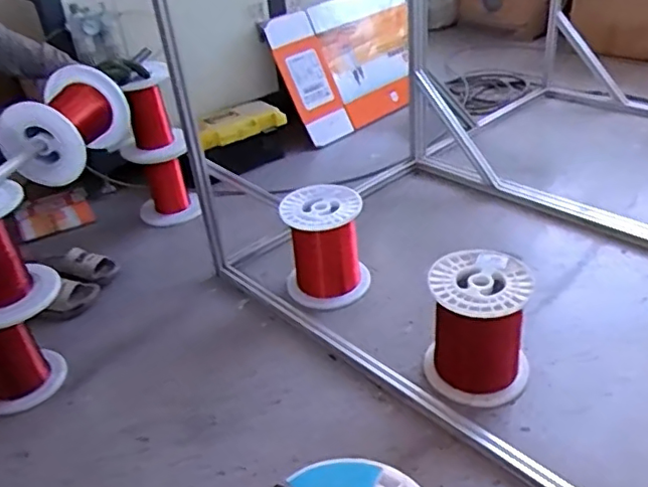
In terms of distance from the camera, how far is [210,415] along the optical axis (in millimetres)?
1210

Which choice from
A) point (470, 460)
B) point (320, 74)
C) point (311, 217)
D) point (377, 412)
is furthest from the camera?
point (320, 74)

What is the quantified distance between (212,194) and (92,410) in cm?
81.8

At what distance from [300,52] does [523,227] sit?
1.004 meters

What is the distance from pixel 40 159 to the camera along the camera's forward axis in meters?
1.395

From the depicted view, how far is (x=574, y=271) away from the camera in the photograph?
1499 mm

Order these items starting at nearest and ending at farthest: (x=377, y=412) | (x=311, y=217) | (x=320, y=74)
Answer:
(x=377, y=412), (x=311, y=217), (x=320, y=74)

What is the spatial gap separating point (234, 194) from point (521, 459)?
1.220 metres

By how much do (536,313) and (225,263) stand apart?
787 mm

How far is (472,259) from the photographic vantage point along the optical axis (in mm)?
1192

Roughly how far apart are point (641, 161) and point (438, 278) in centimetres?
116.3

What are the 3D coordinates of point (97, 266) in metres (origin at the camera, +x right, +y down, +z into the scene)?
(-0.630, 0.063, 1.677)

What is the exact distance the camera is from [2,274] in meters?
1.252

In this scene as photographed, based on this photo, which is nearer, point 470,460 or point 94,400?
point 470,460

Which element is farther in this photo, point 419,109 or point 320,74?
point 320,74

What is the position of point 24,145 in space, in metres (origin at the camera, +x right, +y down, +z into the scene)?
(-0.680, -0.223, 1.374)

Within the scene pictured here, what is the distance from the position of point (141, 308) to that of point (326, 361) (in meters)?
0.518

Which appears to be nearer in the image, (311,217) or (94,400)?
(94,400)

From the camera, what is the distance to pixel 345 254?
56.75 inches

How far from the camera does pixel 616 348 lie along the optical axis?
128.1 cm

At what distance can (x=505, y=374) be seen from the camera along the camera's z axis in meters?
1.174

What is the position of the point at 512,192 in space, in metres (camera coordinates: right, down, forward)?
(0.570, -0.154, 1.827)

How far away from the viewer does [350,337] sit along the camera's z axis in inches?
55.40
